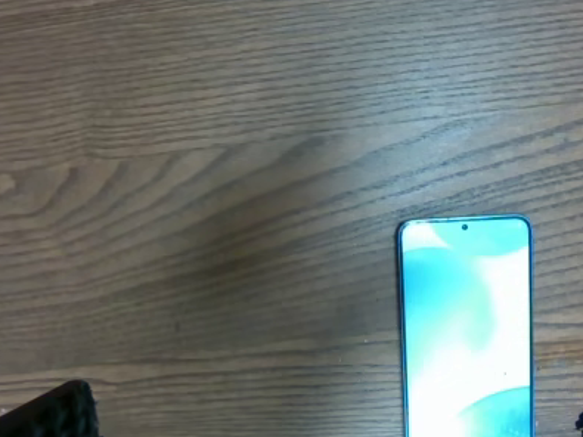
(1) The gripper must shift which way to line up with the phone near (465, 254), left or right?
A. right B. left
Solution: A. right
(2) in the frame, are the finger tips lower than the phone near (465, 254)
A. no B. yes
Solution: B. yes
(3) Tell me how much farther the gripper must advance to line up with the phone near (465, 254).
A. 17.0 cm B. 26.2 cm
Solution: A. 17.0 cm
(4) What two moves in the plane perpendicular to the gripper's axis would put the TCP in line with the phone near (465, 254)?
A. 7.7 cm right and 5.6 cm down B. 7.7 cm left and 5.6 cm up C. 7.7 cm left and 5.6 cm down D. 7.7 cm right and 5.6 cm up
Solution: A. 7.7 cm right and 5.6 cm down
